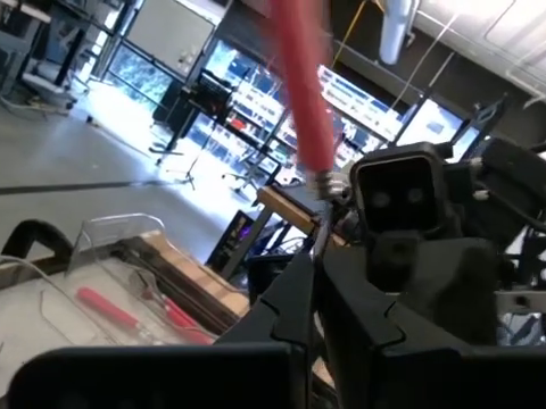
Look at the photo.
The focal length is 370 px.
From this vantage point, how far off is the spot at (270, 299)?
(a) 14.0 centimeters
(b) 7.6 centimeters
b
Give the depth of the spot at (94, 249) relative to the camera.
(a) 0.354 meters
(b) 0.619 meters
b
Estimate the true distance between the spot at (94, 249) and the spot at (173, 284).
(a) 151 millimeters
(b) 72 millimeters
a
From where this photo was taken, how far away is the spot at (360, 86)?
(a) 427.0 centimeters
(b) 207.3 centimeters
a
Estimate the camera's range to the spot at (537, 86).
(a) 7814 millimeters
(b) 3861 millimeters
b
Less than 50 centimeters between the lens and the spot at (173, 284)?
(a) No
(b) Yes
a
